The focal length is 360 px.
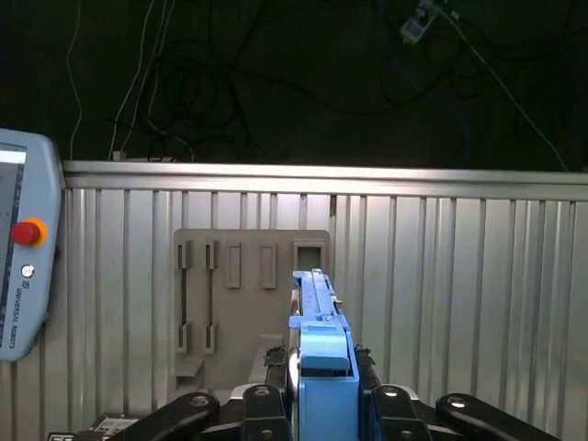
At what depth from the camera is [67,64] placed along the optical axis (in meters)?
1.346

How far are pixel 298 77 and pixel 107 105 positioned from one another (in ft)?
2.345

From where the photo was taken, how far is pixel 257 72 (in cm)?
129.0

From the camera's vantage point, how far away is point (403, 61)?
1.263 m

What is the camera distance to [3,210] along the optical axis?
0.457 meters

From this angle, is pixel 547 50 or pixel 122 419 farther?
pixel 547 50

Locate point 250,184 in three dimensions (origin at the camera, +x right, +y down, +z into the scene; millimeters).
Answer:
(-58, -54, 486)

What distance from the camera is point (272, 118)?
1296mm

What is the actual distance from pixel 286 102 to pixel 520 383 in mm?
1086

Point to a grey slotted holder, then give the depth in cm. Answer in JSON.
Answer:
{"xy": [251, 285], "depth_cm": 48.1}

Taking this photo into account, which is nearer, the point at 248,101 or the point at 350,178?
the point at 350,178

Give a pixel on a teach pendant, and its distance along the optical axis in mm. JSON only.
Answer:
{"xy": [21, 265], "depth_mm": 457}

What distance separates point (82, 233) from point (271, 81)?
3.202 feet

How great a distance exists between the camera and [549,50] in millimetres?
1250

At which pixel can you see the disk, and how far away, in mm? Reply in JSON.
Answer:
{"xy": [312, 307], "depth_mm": 182}

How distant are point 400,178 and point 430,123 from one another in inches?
35.78

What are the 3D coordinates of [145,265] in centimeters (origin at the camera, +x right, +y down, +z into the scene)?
(-20.1, 5.4, 49.2)

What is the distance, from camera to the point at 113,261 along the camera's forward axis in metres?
0.493

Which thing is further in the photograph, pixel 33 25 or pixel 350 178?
pixel 33 25

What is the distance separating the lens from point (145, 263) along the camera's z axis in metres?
0.492
